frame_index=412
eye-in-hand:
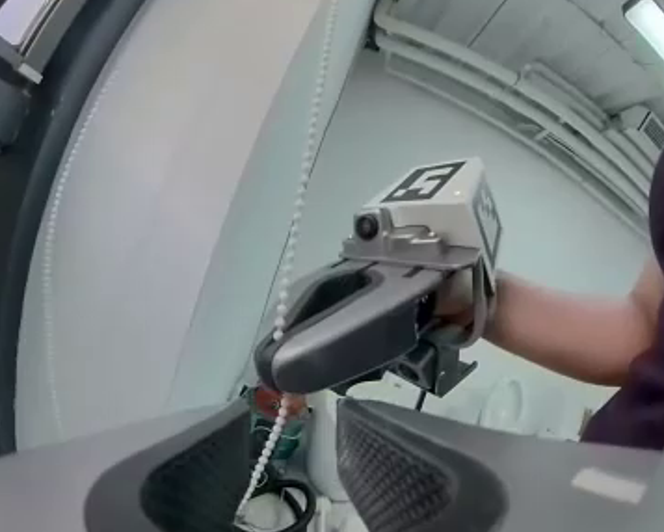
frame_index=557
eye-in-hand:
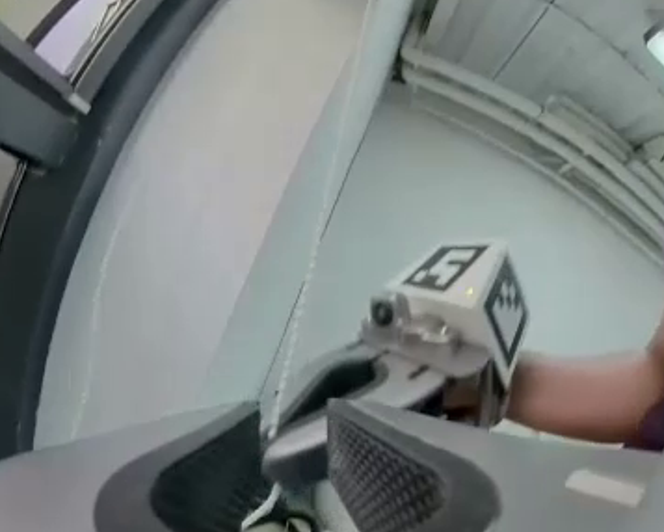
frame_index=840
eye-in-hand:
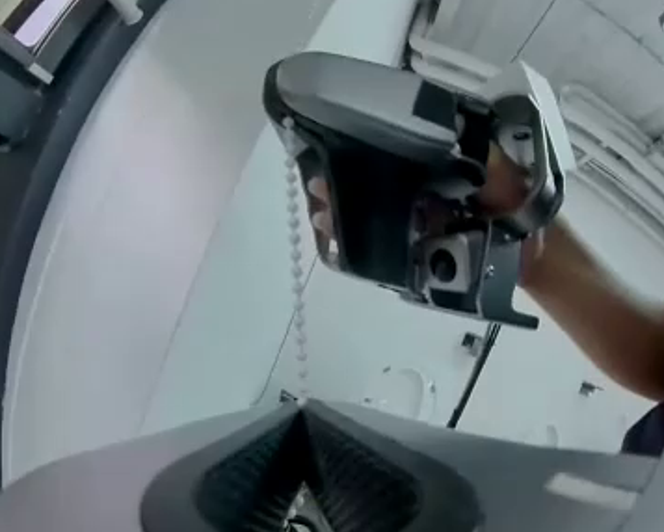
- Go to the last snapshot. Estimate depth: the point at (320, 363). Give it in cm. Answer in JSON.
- {"result_cm": 152.7}
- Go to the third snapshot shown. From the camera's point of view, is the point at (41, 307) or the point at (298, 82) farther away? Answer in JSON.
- {"result": "point at (41, 307)"}
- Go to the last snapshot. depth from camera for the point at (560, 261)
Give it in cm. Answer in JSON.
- {"result_cm": 14.9}
